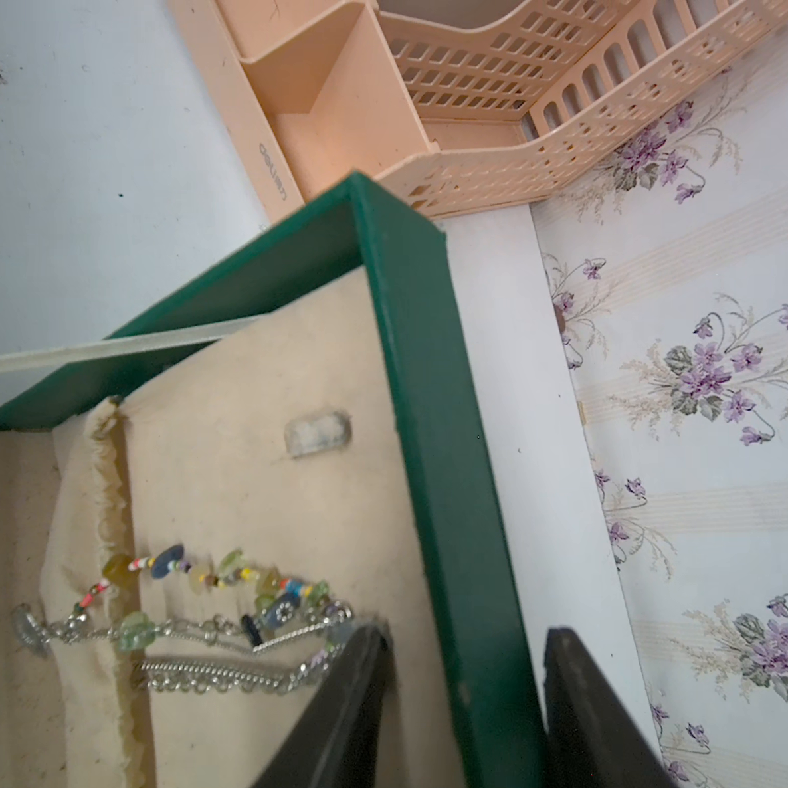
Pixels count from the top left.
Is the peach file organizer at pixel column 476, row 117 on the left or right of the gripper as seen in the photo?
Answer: right
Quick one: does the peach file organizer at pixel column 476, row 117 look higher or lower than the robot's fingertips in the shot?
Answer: higher
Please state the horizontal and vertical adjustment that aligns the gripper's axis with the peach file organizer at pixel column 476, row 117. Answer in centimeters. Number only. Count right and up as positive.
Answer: [1.5, 11.9]
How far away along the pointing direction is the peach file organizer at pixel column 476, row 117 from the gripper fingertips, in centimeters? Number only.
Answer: 43.1
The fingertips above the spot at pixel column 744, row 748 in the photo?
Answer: yes
